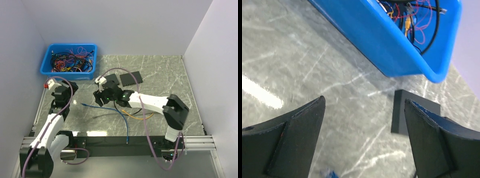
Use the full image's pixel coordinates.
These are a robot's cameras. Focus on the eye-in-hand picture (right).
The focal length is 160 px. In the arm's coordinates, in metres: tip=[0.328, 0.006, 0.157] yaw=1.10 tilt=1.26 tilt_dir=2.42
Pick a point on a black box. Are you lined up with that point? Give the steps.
Black box: at (400, 113)
Where the gripper would land if it went straight down: (312, 112)
Error right in the image ≈ 0.181 m
Error up in the image ≈ 0.012 m
Image right, in the arm's axes = (cos(yaw), sin(yaw)) = (cos(1.10), sin(1.10)) = (0.454, 0.891)
Image up, in the arm's axes = (-sin(yaw), cos(yaw)) = (-0.891, 0.454)
Move = error right × image right + error up × image up = 0.181 × (0.454, 0.891) + 0.012 × (-0.891, 0.454) = (0.071, 0.167) m
Target = tip + move = (0.328, 0.006) + (0.071, 0.167) = (0.399, 0.173) m
Length of the move = √(0.071² + 0.167²) = 0.181 m
Lined up (within 0.02 m)? 0.181 ≥ 0.02, so no
